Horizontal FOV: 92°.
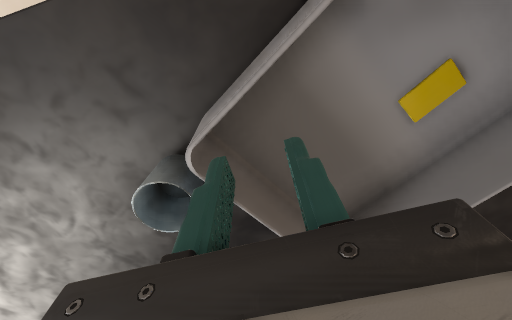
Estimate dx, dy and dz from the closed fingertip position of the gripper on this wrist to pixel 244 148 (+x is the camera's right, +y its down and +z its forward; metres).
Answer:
(-0.013, -0.012, 0.091)

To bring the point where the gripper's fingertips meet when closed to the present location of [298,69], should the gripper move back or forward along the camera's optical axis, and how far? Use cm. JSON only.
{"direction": "forward", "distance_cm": 5.6}

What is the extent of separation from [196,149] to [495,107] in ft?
0.892

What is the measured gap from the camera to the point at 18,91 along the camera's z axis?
0.218 metres

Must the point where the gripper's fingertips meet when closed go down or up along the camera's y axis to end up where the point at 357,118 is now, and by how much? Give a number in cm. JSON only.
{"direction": "up", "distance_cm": 3.9}

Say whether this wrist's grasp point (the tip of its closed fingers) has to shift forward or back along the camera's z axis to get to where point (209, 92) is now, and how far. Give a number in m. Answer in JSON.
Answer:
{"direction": "forward", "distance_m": 0.069}

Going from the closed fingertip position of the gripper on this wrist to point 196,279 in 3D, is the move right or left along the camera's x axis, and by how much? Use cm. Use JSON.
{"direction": "left", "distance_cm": 1.6}

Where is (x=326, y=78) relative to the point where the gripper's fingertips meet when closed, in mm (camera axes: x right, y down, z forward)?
(59, -71, 60)

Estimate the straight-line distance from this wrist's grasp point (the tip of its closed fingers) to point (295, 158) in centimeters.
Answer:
3.5

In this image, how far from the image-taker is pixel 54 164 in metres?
0.254

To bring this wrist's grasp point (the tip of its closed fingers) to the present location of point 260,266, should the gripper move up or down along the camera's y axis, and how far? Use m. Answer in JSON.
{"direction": "down", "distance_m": 0.025}

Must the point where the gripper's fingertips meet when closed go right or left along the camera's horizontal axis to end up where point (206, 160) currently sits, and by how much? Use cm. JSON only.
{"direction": "left", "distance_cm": 4.2}

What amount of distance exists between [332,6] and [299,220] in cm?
19.4

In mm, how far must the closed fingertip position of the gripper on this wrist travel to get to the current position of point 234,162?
87

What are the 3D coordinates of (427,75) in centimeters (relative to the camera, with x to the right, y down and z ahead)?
(14.7, -7.3, 21.3)

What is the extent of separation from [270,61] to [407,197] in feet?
0.652

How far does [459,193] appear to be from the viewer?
21.2 centimetres

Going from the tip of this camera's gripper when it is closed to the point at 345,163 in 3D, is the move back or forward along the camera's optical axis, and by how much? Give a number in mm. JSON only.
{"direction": "forward", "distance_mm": 101}

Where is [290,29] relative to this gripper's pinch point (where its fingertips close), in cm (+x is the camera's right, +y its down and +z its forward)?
(2.0, -8.2, 0.2)

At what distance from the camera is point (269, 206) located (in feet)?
0.750
